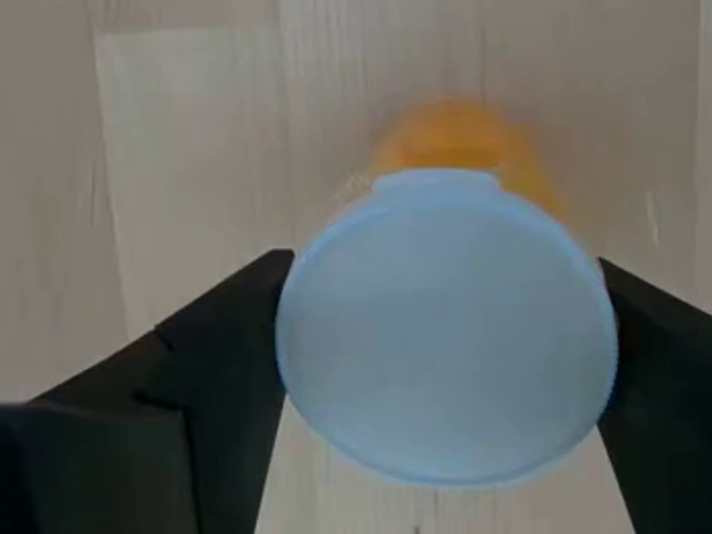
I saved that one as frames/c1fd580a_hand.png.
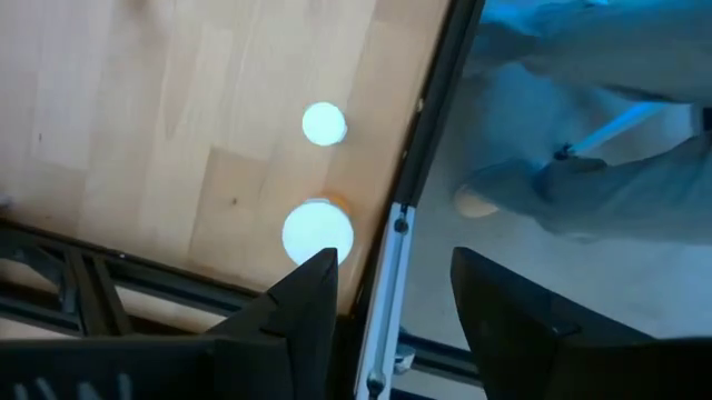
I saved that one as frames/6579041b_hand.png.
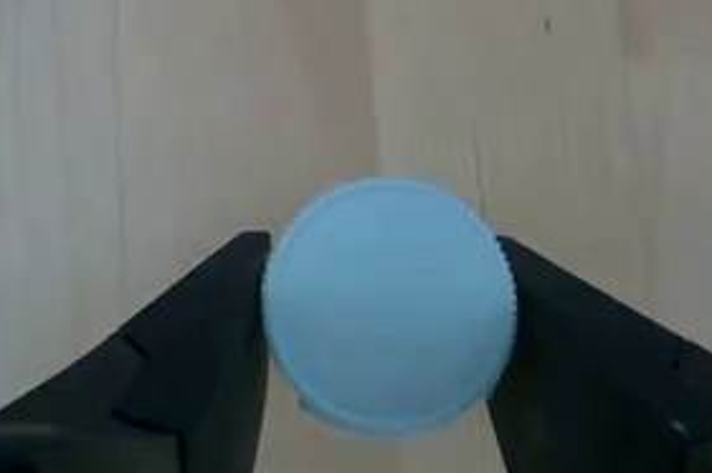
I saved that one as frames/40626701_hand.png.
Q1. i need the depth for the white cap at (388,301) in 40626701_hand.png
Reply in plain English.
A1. 9 centimeters or so.

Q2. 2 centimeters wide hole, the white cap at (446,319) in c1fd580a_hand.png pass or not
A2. No.

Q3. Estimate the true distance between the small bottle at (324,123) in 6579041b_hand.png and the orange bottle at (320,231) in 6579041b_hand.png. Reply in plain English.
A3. I get 7 centimeters.

